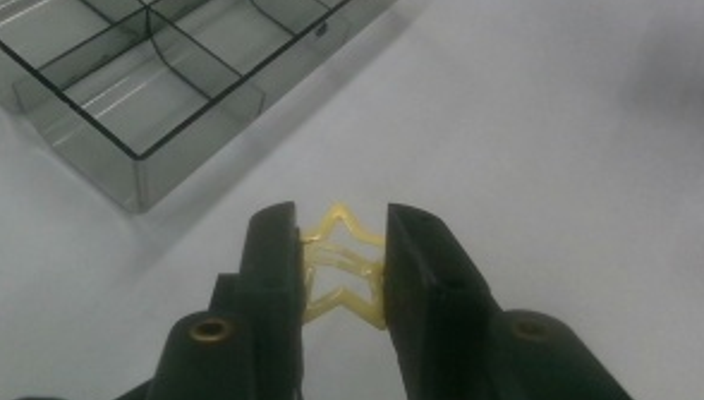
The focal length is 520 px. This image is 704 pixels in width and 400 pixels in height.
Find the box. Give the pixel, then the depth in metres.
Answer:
[144, 46], 0.204 metres

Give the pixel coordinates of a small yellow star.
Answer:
[341, 267]

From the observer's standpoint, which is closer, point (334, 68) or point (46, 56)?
point (46, 56)

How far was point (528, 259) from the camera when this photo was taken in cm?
22.2

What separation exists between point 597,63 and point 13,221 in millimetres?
299

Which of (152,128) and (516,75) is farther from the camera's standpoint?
(516,75)

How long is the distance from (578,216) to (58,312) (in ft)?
0.701

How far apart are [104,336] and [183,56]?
0.365 ft

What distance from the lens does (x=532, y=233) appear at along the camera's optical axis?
0.755 feet

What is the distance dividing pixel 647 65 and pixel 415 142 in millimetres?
171

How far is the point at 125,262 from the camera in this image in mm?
169

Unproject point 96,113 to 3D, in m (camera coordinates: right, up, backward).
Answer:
(-0.098, 0.033, -0.191)

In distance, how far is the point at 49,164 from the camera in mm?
178

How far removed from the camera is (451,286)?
6.7cm

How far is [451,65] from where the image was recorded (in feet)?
0.885

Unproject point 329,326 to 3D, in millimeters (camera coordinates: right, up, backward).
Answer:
(-8, -44, -181)

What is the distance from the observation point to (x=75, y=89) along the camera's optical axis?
19.2 cm

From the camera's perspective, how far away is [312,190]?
0.207 m
